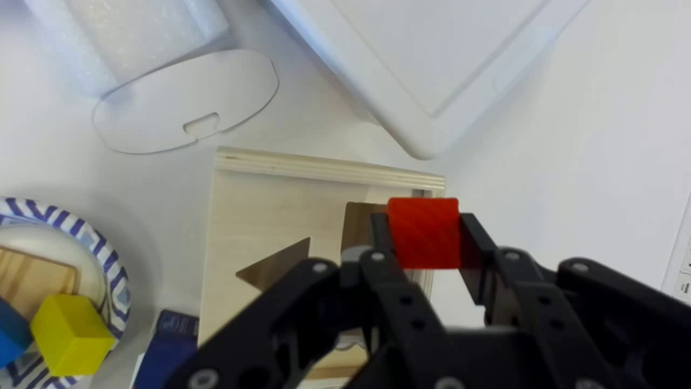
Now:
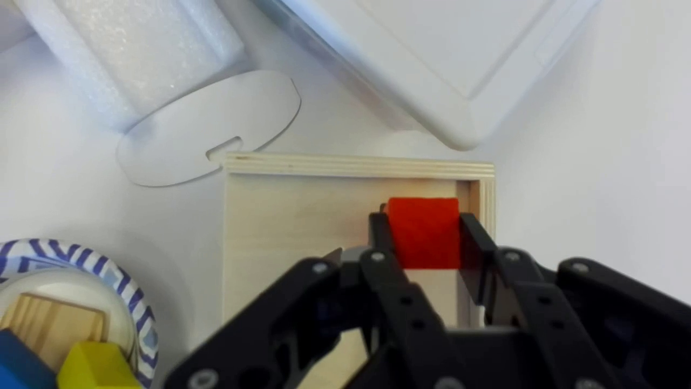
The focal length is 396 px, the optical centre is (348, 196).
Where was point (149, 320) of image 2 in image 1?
[123, 279]
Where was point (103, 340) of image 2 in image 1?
[75, 293]
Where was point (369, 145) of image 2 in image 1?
[339, 132]
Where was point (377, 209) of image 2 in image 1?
[343, 209]
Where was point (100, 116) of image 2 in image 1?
[77, 79]
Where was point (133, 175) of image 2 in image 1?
[109, 140]
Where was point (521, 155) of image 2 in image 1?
[472, 154]
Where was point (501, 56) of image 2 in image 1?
[464, 81]
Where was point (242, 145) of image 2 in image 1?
[219, 121]
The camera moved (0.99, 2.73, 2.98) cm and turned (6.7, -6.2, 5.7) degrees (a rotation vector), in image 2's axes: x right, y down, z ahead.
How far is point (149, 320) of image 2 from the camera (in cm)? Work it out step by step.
Match in image 1: (123, 279)
Lens distortion: small
Corrected for the turn = (123, 279) rotated by (-6.7, 6.2, -5.7) degrees = (181, 343)
Parallax in x = 181 - 149 = 32 px
Pixels from centre = 181 - 348 = -167 px
Depth = (focal length * move right - pixels from centre * move ahead) / parallax = (396 * 0.99 - (-167) * 2.98) / 32 = (392.04 - (-497.66)) / 32 = 889.7 / 32 = 27.8 cm
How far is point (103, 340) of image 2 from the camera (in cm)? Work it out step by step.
Match in image 1: (75, 293)
Lens distortion: small
Corrected for the turn = (75, 293) rotated by (-6.7, 6.2, -5.7) degrees = (138, 360)
Parallax in x = 138 - 103 = 35 px
Pixels from centre = 138 - 348 = -210 px
Depth = (focal length * move right - pixels from centre * move ahead) / parallax = (396 * 0.99 - (-210) * 2.98) / 35 = (392.04 - (-625.8)) / 35 = 1017.84 / 35 = 29.1 cm
